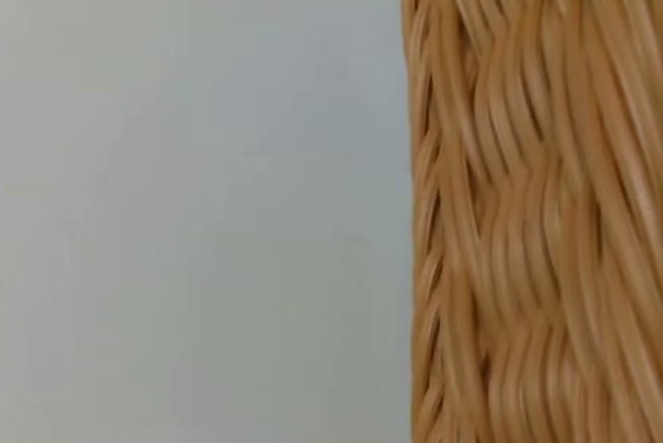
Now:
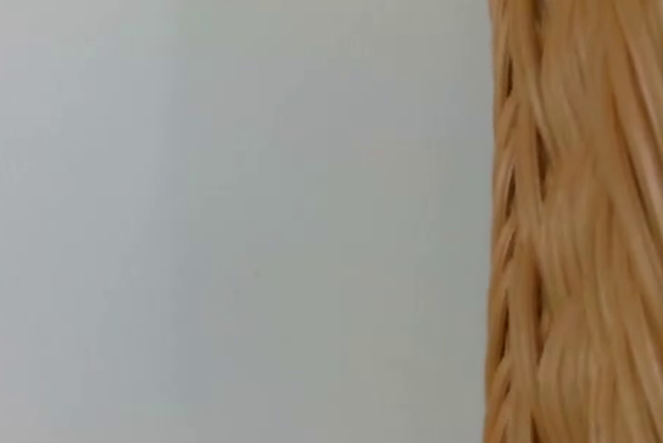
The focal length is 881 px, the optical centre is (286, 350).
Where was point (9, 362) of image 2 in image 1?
out of view
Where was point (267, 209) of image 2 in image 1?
out of view
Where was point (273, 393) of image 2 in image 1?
out of view
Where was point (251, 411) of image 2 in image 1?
out of view
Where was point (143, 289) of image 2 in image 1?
out of view
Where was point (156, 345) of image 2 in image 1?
out of view
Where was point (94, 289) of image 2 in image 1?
out of view
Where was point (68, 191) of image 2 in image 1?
out of view
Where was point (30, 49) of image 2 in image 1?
out of view
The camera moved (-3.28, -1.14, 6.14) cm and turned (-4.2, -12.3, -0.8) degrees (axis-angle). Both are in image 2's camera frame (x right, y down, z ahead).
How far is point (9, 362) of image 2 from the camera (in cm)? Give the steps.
Match in image 1: out of view, so can't triangulate
Depth ~ 18.0 cm
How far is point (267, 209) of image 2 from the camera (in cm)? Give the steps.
Match in image 1: out of view, so can't triangulate
Depth ~ 19.8 cm
